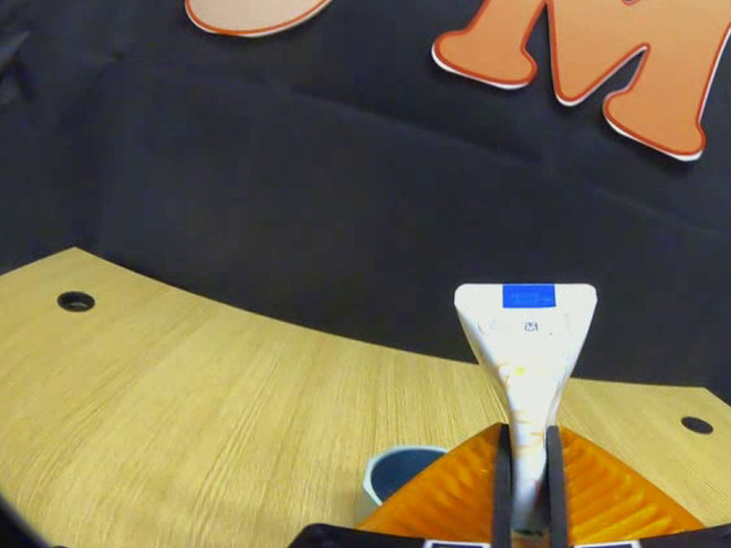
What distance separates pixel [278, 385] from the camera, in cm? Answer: The camera is 48.7 cm from pixel [278, 385].
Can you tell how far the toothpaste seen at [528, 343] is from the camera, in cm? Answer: Looks like 13.1 cm.
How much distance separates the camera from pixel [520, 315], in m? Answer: I'd say 0.138 m.
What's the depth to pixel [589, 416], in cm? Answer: Its depth is about 50.8 cm.
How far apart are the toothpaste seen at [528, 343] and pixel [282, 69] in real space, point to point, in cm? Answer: Just about 51.4 cm.
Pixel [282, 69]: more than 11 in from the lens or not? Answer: yes
